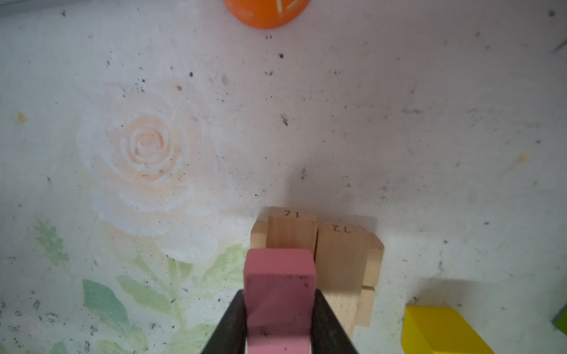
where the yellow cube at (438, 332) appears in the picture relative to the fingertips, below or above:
below
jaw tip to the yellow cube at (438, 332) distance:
3.8 inches
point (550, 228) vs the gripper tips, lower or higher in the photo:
higher
